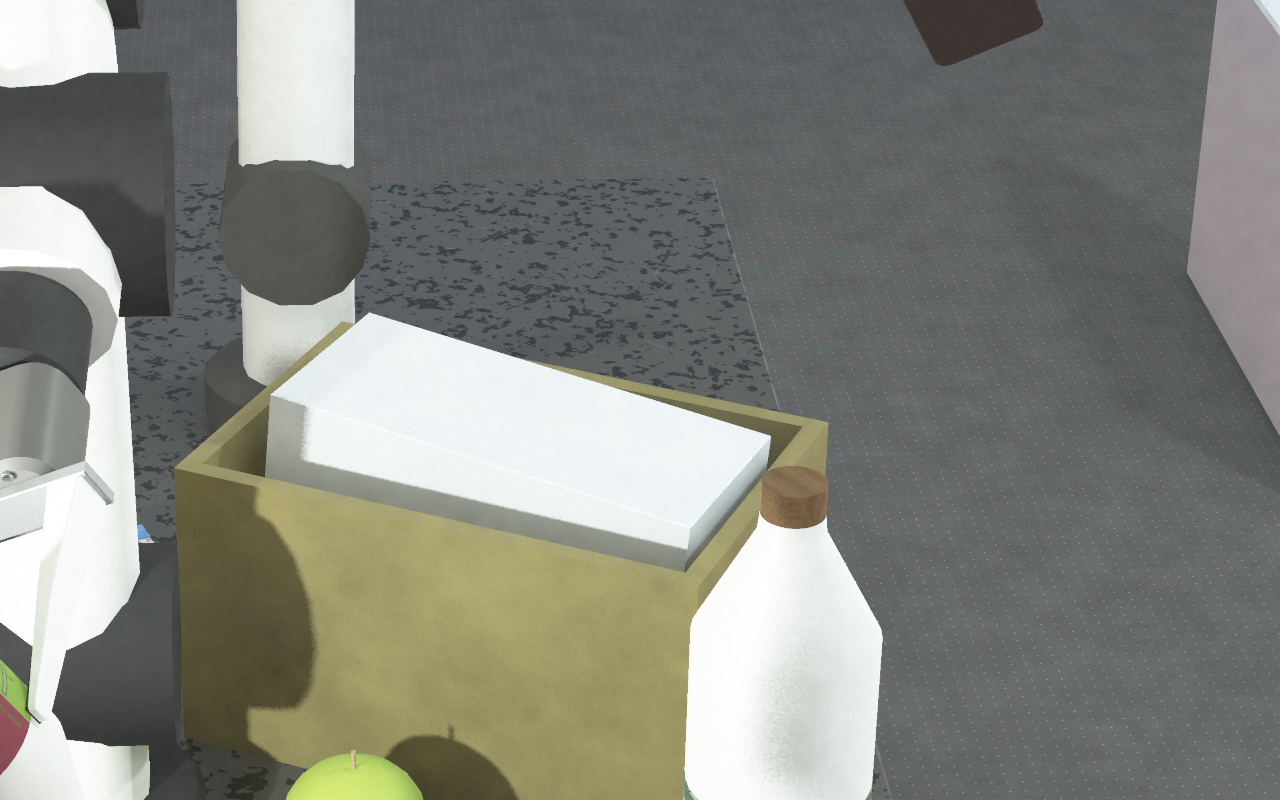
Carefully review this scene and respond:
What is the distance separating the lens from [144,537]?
6.643 ft

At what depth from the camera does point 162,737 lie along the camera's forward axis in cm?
171.7

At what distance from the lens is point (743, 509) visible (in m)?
1.782

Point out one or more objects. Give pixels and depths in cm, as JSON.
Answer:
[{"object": "bottle", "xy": [784, 662], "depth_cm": 151.0}]

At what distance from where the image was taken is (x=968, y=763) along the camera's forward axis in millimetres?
3079

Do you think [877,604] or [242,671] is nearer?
[242,671]

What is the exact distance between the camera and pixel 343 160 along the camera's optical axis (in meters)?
2.136

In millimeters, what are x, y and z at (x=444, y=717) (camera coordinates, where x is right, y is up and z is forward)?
(-104, -169, 1806)

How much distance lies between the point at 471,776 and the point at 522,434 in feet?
0.609

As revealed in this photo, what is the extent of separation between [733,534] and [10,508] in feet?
1.782

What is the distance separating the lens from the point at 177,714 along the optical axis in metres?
1.735

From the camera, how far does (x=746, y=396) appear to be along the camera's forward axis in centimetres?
227.6

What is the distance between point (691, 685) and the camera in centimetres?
155.1

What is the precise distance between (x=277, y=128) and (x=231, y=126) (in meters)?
2.291

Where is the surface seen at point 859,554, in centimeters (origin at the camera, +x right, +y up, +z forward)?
(22.2, -15.6, 341.7)

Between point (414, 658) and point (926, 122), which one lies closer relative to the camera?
point (414, 658)

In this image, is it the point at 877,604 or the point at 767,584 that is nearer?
the point at 767,584

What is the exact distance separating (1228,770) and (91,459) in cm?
169.5
